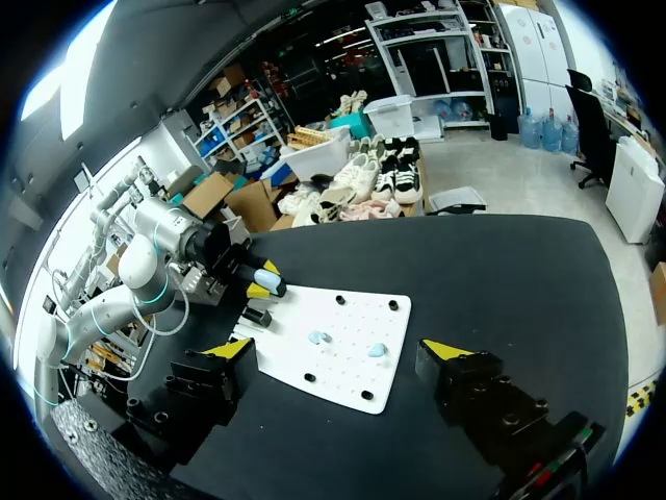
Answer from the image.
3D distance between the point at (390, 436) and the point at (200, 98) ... 210.2 inches
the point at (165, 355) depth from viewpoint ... 16.3 inches
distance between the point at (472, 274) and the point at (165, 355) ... 27.8 inches
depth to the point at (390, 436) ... 7.1 inches
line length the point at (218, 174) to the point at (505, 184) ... 90.6 inches
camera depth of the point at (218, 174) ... 54.0 inches
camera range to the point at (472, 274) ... 10.6 inches
